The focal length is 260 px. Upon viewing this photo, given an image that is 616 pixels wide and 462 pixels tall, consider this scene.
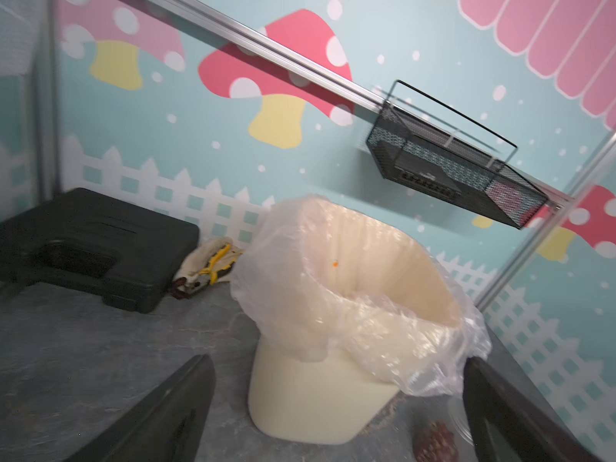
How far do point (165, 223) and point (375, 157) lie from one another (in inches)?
16.95

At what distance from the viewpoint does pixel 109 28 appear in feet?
1.413

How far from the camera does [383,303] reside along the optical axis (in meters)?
0.228

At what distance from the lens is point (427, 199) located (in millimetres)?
662

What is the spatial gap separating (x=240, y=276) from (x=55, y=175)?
467 mm

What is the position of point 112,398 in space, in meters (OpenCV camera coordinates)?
(-0.238, 0.193, 0.353)

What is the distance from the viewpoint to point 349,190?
62.9cm

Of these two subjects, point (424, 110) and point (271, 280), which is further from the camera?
point (424, 110)

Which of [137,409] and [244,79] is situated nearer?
[137,409]

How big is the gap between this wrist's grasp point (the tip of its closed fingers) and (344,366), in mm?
192

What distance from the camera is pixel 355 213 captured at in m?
0.403

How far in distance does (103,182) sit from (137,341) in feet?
1.038

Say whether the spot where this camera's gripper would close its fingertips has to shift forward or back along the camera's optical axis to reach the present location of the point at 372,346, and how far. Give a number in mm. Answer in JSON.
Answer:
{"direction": "forward", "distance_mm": 126}

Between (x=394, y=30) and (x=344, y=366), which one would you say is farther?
(x=394, y=30)

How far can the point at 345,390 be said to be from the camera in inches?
11.17

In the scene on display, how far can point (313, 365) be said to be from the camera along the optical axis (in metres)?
0.268

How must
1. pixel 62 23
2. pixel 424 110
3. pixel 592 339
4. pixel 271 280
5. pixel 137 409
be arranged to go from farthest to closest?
pixel 592 339
pixel 424 110
pixel 62 23
pixel 271 280
pixel 137 409

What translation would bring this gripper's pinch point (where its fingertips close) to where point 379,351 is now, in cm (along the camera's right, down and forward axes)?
(5.2, 5.1, 12.8)

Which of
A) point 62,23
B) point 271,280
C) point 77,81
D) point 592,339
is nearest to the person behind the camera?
point 271,280

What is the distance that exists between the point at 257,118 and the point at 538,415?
54.9 centimetres

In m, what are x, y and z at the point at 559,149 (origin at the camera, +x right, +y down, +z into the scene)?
(0.681, -0.205, 0.618)

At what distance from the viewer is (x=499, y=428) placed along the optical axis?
7.1cm

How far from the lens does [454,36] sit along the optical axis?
0.484 metres

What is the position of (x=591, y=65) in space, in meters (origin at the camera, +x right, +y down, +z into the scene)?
(0.662, -0.362, 0.519)

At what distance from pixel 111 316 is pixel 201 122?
1.121 ft

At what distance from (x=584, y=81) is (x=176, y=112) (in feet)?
2.984

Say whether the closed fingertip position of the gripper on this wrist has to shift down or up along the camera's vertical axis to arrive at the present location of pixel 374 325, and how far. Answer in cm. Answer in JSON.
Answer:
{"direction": "down", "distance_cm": 2.7}
